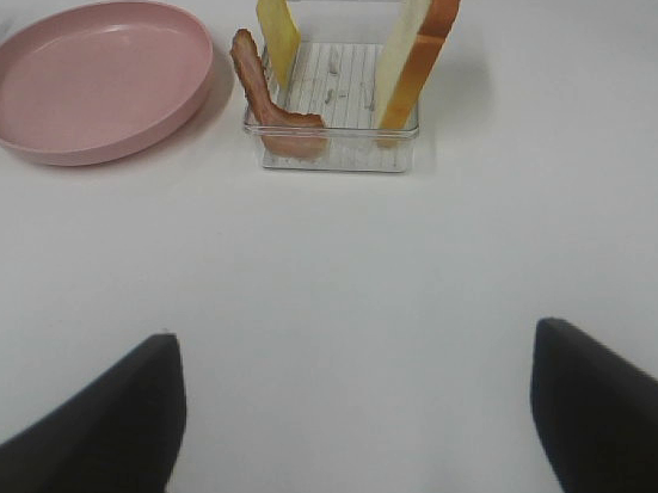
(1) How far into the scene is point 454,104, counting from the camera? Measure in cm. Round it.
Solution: About 51 centimeters.
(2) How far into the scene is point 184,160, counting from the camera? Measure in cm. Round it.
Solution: About 48 centimeters.
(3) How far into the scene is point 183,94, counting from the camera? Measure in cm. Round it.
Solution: About 52 centimeters.
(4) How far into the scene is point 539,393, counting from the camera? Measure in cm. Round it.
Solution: About 12 centimeters.
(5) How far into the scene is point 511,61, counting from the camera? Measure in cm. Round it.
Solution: About 54 centimeters.
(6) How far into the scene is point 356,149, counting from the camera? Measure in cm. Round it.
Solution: About 45 centimeters.
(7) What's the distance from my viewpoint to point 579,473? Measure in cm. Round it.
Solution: About 10 centimeters.
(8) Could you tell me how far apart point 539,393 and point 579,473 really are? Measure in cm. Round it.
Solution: About 2 centimeters.
